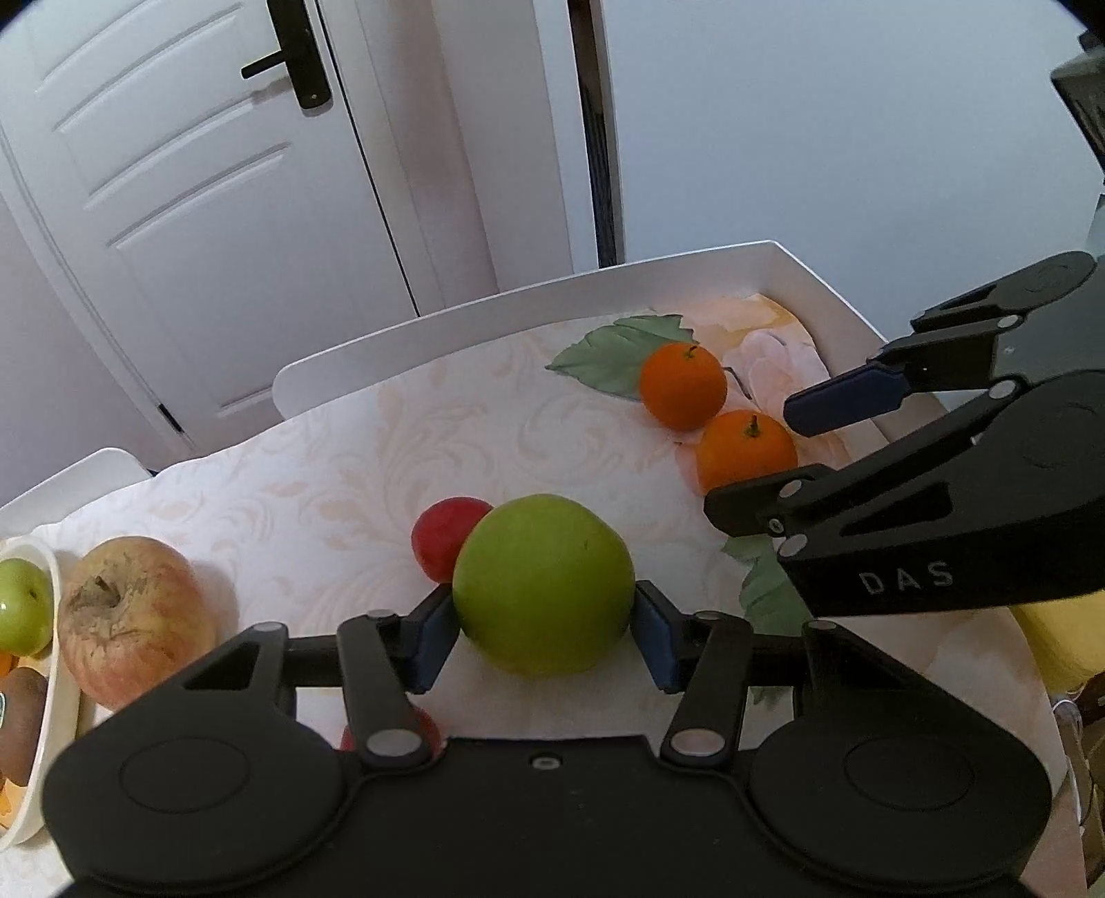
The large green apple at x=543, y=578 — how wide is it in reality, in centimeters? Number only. 4.8
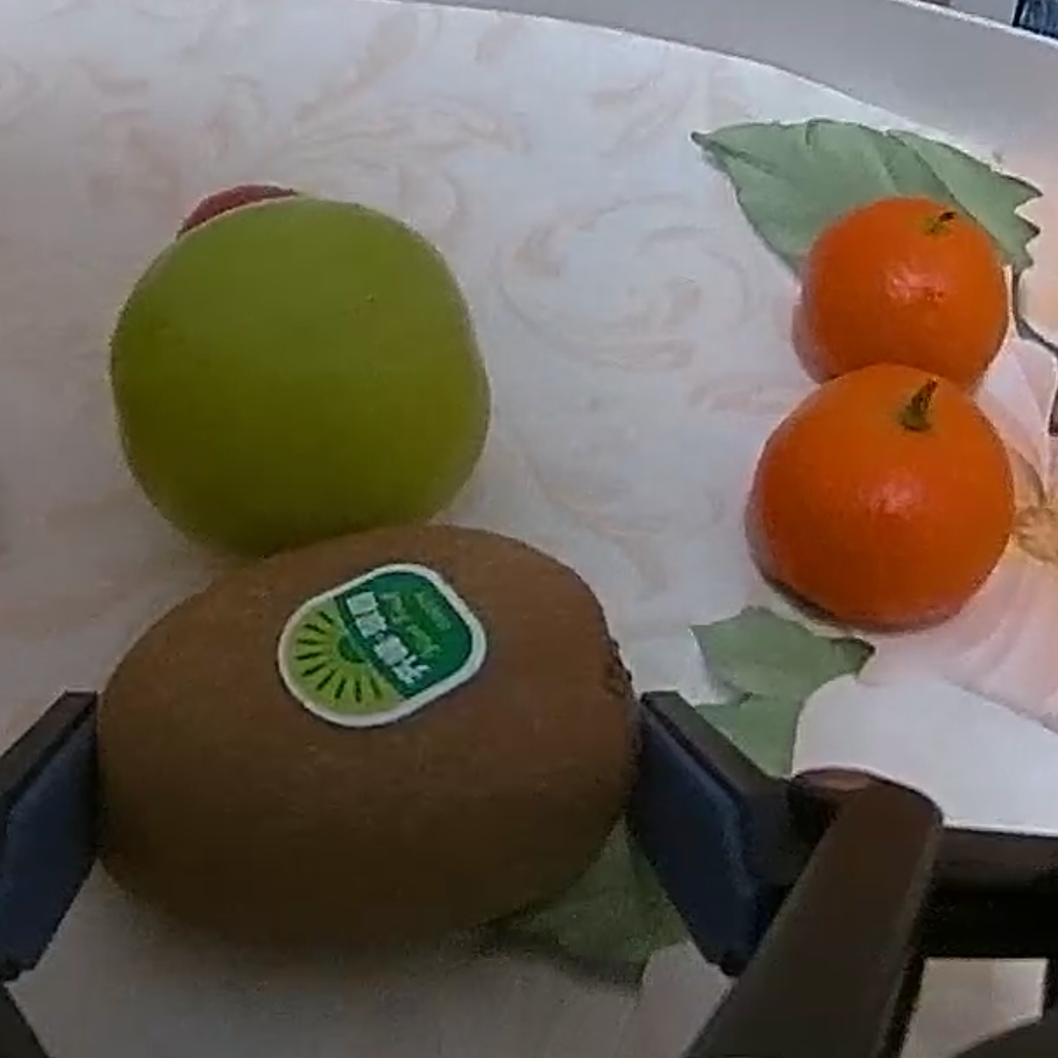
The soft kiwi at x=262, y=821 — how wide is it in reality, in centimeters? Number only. 5.3
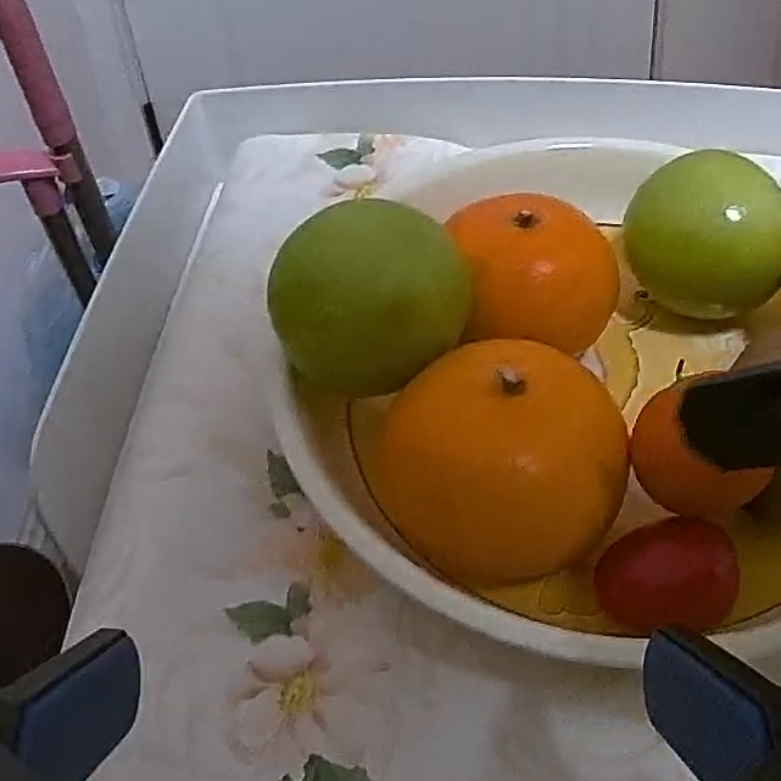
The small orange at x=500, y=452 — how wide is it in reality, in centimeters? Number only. 5.9
